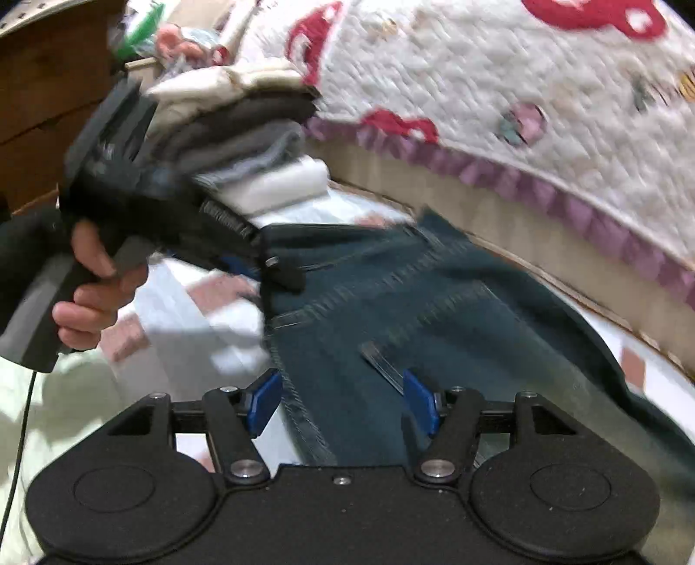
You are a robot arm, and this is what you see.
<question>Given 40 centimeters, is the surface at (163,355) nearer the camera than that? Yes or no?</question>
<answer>Yes.</answer>
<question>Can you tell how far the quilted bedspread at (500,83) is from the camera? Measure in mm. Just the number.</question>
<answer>348</answer>
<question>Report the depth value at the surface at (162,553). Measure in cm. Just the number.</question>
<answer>3.2</answer>
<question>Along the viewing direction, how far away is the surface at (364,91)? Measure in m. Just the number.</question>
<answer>0.530</answer>
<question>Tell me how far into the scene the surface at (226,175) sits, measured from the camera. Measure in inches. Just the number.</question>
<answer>17.8</answer>
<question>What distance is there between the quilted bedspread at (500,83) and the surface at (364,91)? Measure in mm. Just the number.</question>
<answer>274</answer>
